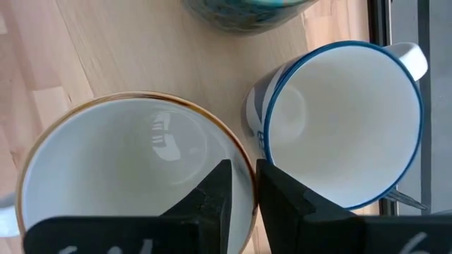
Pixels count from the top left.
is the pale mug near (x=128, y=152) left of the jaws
Yep.
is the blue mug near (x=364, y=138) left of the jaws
Nope.
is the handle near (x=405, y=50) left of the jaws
Nope.
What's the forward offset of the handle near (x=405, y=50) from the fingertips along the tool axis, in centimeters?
3.8 cm.
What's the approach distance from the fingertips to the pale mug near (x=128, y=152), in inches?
1.2 in.
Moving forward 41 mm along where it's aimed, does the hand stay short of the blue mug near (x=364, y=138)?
Nope.
